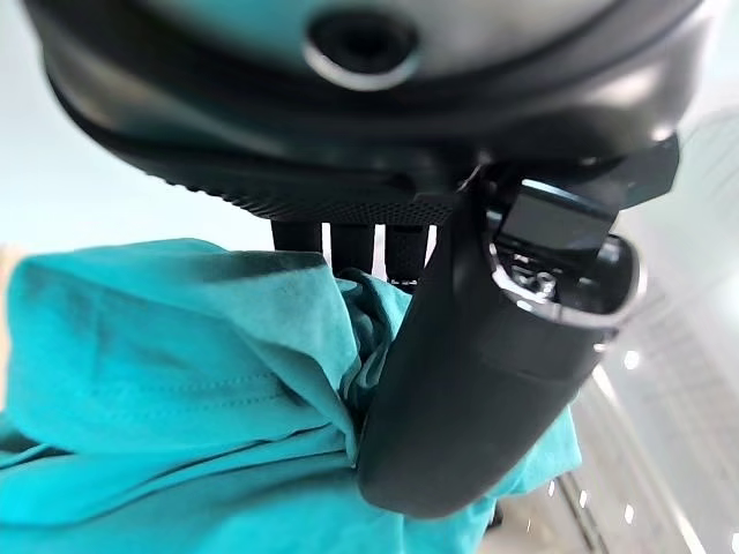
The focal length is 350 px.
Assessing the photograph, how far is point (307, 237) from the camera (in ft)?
0.362

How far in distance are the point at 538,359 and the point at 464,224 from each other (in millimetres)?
29

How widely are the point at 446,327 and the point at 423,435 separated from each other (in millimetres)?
31

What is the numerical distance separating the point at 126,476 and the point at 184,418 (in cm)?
2.8

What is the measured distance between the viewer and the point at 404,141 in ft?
0.179

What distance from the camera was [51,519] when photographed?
97mm

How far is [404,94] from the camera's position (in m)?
0.049

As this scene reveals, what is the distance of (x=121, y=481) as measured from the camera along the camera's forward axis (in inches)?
3.84

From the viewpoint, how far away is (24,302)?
9.1cm

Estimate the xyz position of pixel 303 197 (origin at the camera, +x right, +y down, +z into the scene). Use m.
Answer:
(-0.018, -0.020, 0.077)

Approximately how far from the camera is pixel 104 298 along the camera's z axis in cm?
9.4

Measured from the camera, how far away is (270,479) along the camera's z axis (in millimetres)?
99

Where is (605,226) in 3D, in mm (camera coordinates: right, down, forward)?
(39, -11, 62)

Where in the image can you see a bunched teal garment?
(174, 392)

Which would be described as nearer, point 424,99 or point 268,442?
point 424,99

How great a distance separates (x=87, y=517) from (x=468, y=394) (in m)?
0.115
